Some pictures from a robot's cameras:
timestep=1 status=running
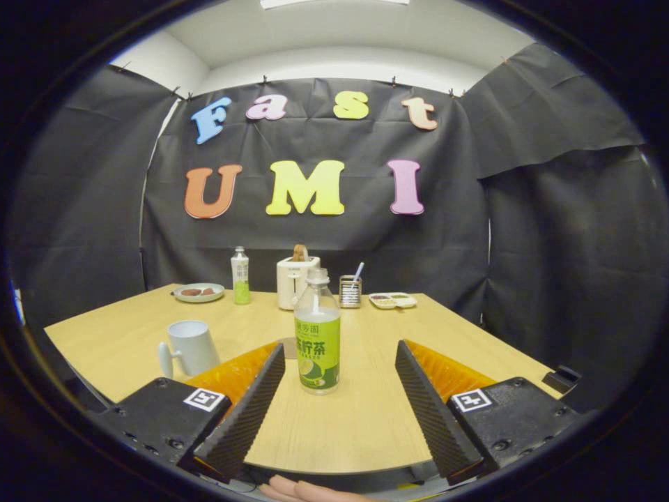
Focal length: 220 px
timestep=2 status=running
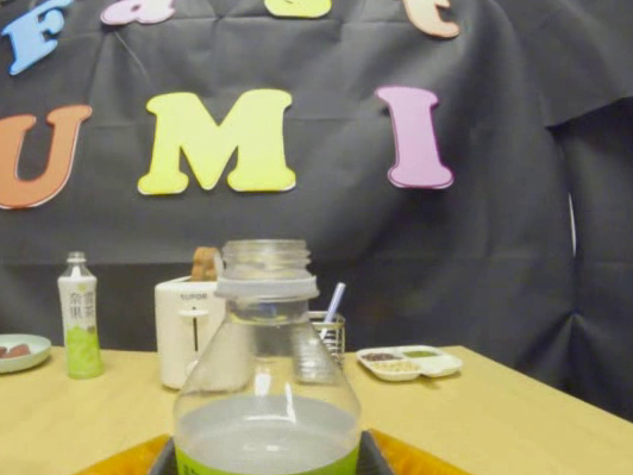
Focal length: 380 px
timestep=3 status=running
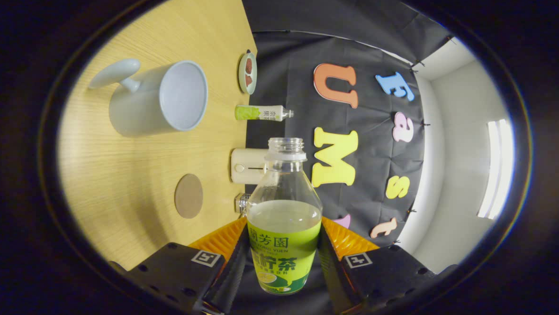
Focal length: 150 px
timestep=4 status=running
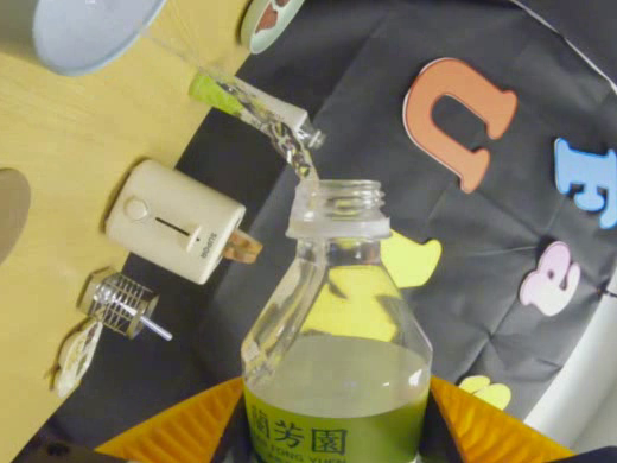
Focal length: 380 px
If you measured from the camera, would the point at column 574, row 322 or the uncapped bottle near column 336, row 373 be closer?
the uncapped bottle near column 336, row 373
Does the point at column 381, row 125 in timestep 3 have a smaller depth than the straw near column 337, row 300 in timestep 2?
no
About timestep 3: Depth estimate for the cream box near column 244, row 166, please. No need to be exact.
20 inches
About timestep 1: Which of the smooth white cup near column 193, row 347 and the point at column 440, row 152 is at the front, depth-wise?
the smooth white cup near column 193, row 347
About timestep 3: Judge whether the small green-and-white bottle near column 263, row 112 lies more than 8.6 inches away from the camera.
yes
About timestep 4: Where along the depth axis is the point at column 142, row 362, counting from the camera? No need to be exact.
30 inches
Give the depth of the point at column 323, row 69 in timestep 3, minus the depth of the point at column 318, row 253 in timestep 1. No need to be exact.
-10 inches
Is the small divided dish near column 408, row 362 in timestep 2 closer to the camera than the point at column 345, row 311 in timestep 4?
no
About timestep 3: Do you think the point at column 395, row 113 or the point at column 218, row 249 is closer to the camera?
the point at column 218, row 249
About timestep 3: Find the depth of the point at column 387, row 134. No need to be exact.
30 inches
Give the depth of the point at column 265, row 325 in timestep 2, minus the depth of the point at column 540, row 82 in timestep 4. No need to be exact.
-26 inches
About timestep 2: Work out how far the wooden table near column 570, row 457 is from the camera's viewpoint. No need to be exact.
9 inches
